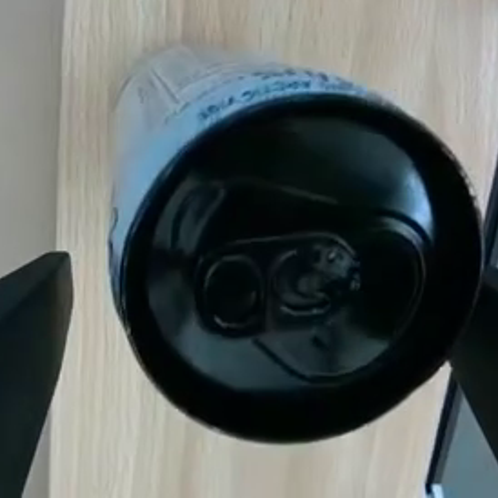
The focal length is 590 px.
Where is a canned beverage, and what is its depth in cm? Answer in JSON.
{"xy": [295, 244], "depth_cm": 9.4}
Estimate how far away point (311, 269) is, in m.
0.095
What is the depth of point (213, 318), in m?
0.095
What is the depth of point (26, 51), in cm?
27.1
